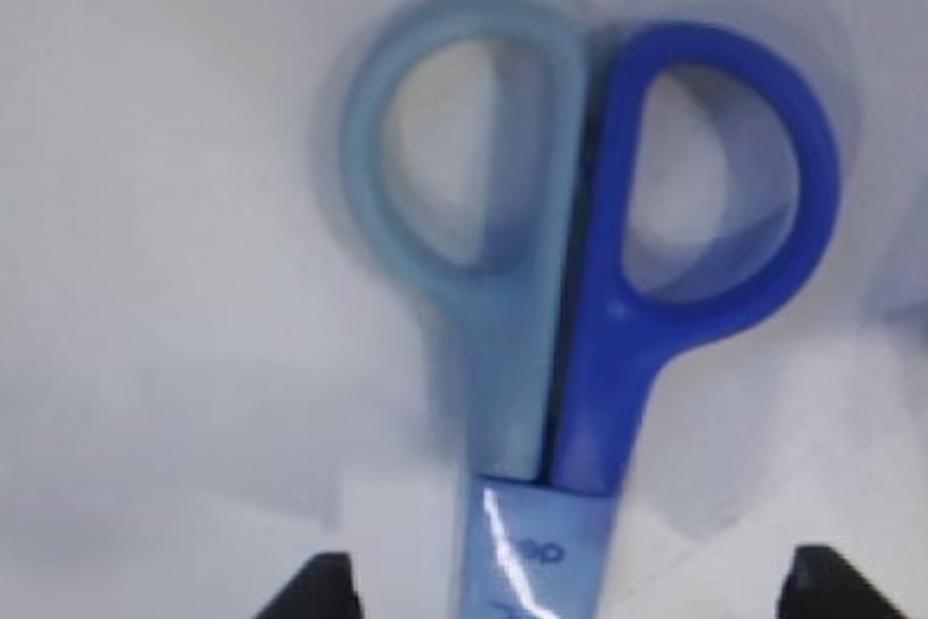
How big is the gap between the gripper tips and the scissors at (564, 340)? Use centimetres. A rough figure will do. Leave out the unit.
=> 3
